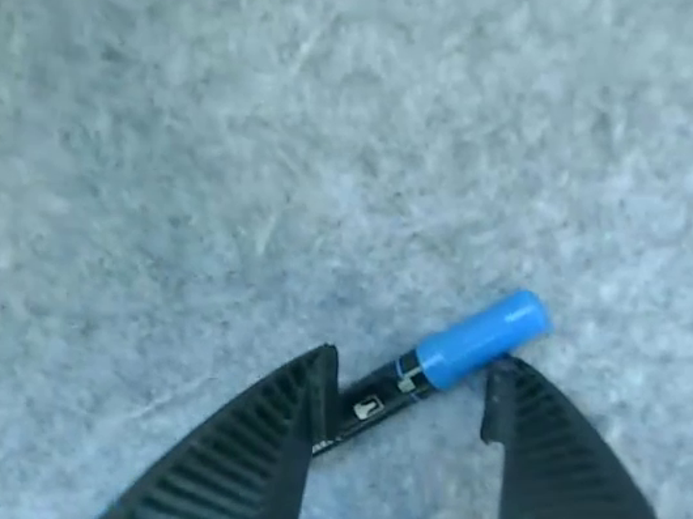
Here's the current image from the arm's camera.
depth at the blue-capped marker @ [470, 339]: 117 millimetres
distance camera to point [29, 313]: 152 millimetres
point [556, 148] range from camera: 108 millimetres
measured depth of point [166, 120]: 132 millimetres
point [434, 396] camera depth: 126 millimetres
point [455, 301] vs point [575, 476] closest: Point [575, 476]
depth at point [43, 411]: 156 millimetres
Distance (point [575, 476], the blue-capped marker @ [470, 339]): 34 millimetres
